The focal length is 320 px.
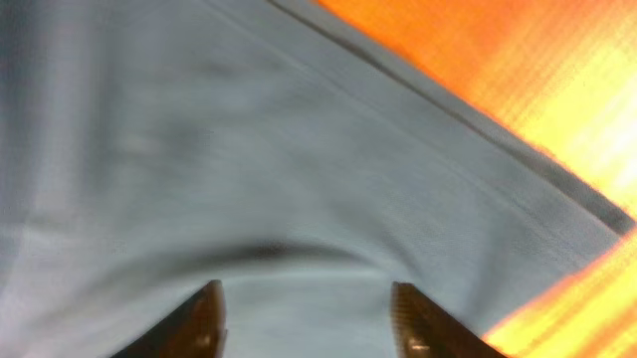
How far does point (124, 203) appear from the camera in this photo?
0.774ft

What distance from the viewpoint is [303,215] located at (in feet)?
0.644

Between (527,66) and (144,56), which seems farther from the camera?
(144,56)

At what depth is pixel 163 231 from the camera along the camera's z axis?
229mm

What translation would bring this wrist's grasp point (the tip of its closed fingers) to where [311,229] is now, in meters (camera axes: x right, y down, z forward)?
(-0.002, -0.004, 0.102)

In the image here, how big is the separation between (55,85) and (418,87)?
0.843ft

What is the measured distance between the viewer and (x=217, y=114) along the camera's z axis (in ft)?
0.663

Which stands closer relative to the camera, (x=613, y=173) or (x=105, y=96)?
(x=613, y=173)

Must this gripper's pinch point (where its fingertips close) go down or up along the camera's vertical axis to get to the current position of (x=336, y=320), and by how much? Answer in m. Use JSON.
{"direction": "down", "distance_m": 0.055}

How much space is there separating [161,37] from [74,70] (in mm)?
80

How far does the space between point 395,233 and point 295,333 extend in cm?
9.7

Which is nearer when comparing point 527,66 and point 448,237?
point 527,66

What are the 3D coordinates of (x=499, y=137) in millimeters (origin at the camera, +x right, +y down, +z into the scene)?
(91, -20, 159)

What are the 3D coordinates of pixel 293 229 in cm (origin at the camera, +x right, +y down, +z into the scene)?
(-1.4, 3.2, 20.0)

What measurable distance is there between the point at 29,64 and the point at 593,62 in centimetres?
35.6

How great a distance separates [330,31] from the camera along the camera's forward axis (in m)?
0.174

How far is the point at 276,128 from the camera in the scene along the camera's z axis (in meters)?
0.192

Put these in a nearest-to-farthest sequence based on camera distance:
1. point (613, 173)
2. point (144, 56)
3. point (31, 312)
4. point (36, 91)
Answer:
point (613, 173)
point (144, 56)
point (36, 91)
point (31, 312)

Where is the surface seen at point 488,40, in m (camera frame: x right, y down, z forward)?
(0.083, -0.066, 0.153)

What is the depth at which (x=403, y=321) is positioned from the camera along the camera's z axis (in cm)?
8.6

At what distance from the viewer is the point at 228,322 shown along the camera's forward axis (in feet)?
0.741

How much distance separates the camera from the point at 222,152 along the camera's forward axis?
0.674 feet

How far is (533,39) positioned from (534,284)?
122 mm

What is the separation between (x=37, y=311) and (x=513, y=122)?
0.397m

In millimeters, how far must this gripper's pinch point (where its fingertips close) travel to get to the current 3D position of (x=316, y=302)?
117

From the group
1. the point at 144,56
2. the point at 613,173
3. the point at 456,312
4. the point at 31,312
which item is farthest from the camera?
the point at 31,312

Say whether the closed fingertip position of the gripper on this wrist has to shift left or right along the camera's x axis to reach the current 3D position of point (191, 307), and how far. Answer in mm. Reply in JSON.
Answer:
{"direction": "left", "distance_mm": 28}
